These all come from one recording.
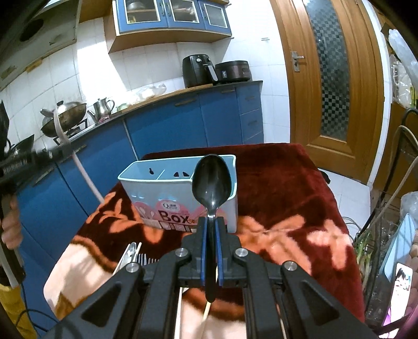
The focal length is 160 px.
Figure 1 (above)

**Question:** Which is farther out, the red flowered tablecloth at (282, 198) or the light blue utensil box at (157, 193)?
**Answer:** red flowered tablecloth

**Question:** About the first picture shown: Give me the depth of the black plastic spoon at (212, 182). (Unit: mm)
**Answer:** 120

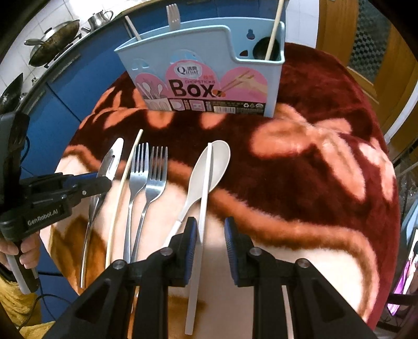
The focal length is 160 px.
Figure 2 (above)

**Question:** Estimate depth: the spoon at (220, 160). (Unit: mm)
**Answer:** 139

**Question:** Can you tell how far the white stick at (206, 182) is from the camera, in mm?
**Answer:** 134

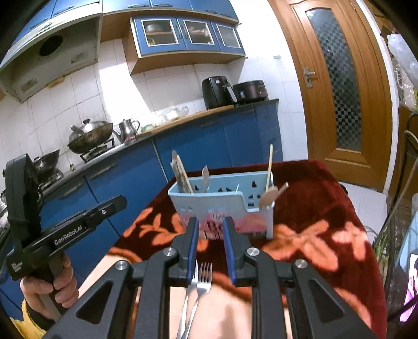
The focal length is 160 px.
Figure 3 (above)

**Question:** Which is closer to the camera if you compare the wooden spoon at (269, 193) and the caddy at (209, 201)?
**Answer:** wooden spoon

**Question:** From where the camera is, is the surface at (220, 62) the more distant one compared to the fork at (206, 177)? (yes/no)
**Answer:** Yes

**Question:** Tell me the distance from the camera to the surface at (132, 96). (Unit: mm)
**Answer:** 1027

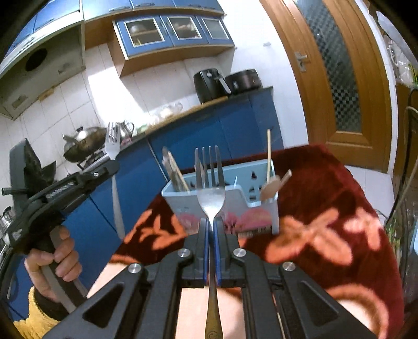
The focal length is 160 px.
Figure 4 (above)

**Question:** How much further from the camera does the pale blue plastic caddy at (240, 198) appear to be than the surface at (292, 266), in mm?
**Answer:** 158

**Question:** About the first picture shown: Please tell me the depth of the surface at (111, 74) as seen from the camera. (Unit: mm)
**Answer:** 828

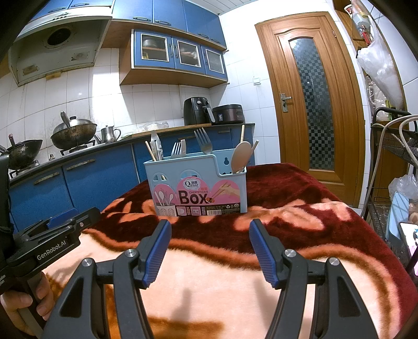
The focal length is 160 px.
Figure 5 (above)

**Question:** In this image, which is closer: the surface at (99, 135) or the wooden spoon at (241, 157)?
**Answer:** wooden spoon at (241, 157)

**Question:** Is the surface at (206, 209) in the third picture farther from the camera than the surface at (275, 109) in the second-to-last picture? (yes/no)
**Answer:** No

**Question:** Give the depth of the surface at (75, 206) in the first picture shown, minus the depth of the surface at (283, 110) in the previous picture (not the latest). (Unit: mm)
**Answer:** -757

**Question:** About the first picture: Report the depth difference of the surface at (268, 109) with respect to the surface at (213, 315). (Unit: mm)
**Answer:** 1218

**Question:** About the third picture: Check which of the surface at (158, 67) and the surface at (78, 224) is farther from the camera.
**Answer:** surface at (158, 67)

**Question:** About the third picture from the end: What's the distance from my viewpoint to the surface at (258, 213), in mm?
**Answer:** 253

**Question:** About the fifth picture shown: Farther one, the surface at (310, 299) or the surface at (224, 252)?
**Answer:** surface at (224, 252)

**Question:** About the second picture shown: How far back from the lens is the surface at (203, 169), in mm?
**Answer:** 140

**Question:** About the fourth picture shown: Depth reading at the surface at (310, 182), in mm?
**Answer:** 303

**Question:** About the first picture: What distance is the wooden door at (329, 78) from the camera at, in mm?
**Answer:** 770

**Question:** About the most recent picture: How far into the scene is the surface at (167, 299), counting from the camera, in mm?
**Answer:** 122

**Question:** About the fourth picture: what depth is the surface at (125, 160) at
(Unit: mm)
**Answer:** 668

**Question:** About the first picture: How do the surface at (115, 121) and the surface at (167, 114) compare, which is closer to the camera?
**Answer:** surface at (115, 121)

